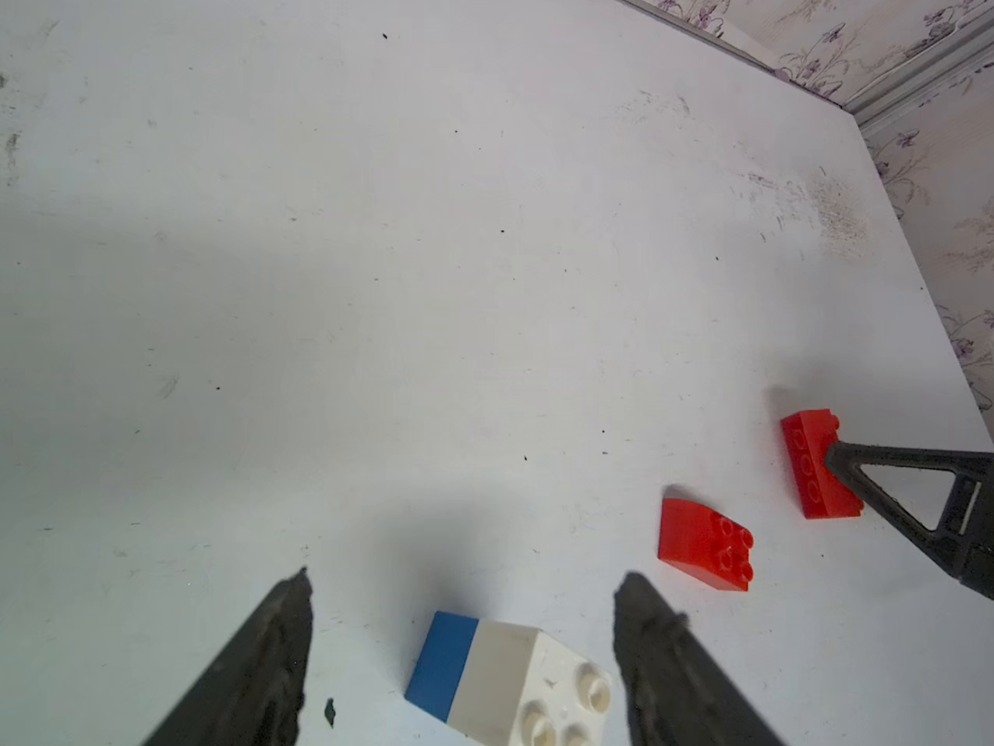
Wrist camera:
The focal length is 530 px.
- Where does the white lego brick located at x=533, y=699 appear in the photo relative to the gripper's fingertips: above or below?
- Below
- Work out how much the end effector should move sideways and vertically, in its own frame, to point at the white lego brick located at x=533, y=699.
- 0.8 inches to the right, 3.2 inches down
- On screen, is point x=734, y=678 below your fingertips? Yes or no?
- Yes
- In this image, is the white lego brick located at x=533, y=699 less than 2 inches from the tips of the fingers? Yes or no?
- No
